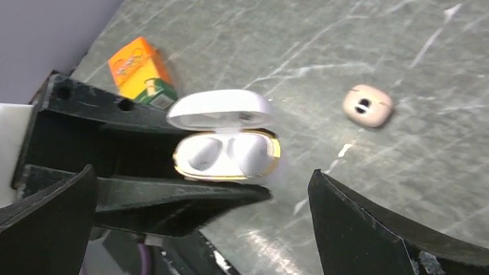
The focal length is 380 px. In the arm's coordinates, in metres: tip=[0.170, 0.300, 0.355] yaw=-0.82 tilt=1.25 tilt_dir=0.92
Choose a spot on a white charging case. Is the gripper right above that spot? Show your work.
White charging case: at (230, 149)
Going straight down, the gripper lands at: (239, 194)
Error right in the picture ≈ 0.001 m
Error up in the picture ≈ 0.019 m
Picture right, in the arm's axes = (cos(yaw), sin(yaw)) = (cos(-0.82), sin(-0.82)) = (0.682, -0.731)
Picture up, in the arm's axes = (-sin(yaw), cos(yaw)) = (0.731, 0.682)
Move = error right · picture right + error up · picture up = 0.001 · (0.682, -0.731) + 0.019 · (0.731, 0.682) = (0.015, 0.012) m
Target = tip + move = (0.170, 0.300) + (0.015, 0.012) = (0.185, 0.312) m
Length of the move = √(0.015² + 0.012²) = 0.019 m
Lined up (within 0.02 m)? 0.019 < 0.02, so yes
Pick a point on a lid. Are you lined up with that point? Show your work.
Lid: at (206, 111)
Going straight down, the gripper lands at: (239, 194)
Error right in the picture ≈ -0.003 m
Error up in the picture ≈ 0.035 m
Picture right, in the arm's axes = (cos(yaw), sin(yaw)) = (cos(-0.82), sin(-0.82)) = (0.682, -0.731)
Picture up, in the arm's axes = (-sin(yaw), cos(yaw)) = (0.731, 0.682)
Move = error right · picture right + error up · picture up = -0.003 · (0.682, -0.731) + 0.035 · (0.731, 0.682) = (0.024, 0.026) m
Target = tip + move = (0.170, 0.300) + (0.024, 0.026) = (0.194, 0.326) m
Length of the move = √(0.024² + 0.026²) = 0.035 m
Lined up (within 0.02 m)? 0.035 ≥ 0.02, so no
